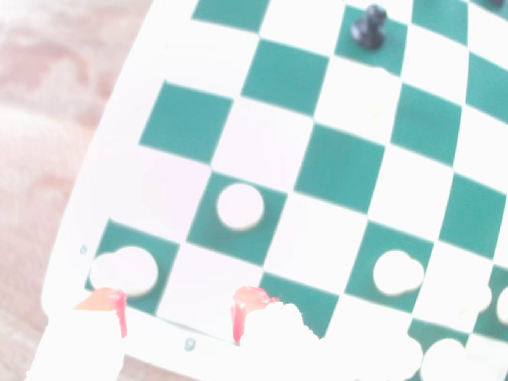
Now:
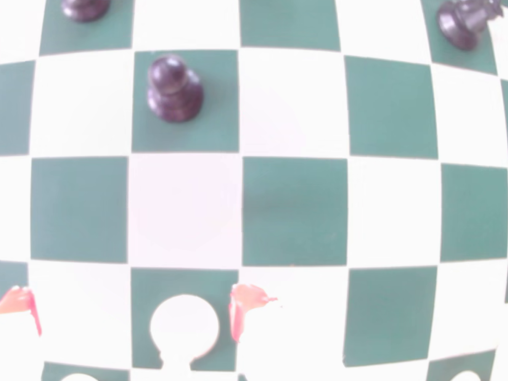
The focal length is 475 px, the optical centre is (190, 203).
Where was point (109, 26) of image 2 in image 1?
out of view
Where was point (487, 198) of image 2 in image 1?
out of view
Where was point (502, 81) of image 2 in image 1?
out of view
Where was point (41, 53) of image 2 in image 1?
out of view
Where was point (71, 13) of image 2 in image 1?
out of view
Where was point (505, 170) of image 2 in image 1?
out of view
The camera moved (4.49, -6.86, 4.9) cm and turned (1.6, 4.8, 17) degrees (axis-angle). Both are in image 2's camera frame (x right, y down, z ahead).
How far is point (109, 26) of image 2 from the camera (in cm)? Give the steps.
Same point in image 1: out of view, so can't triangulate
Depth ≈ 16.1 cm
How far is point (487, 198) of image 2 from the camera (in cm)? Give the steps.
Same point in image 1: out of view, so can't triangulate
Depth ≈ 14.9 cm
